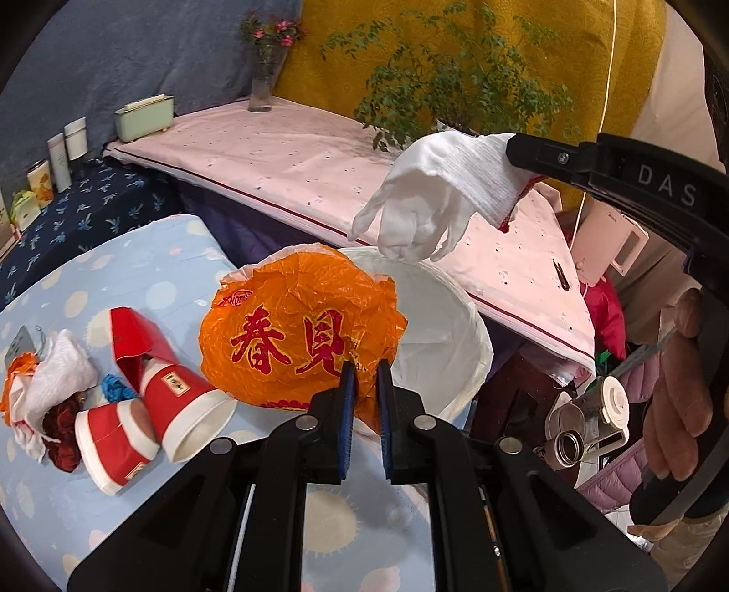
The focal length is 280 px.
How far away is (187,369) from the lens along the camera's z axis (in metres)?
0.23

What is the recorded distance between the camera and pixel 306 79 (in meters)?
0.87

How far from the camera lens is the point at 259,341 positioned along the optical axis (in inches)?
5.45

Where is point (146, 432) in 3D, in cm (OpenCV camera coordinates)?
(-18.4, 11.5, 16.1)

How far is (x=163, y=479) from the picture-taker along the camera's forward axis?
6.34 inches

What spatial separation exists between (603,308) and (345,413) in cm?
87.0

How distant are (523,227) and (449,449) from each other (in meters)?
0.67

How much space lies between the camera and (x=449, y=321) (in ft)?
1.29

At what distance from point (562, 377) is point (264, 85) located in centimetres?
126.0

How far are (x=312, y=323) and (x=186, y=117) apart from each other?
1.05 metres

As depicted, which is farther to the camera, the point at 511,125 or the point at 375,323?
the point at 511,125

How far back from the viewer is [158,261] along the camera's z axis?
0.33m

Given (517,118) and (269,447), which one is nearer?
(269,447)

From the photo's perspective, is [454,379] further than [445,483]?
Yes

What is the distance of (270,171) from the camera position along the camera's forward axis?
1.547ft

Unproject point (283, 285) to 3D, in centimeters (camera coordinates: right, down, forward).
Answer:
(-4.5, -0.6, 14.9)

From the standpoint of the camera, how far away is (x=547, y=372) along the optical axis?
0.42 m

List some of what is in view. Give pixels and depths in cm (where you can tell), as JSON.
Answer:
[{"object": "crumpled orange plastic bag", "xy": [300, 327], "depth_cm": 13.7}, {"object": "folded red card", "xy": [136, 342], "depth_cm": 19.6}, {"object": "white-lined trash bin", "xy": [455, 338], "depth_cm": 38.1}, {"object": "white rag", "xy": [54, 378]}, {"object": "white glove", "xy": [423, 200]}]
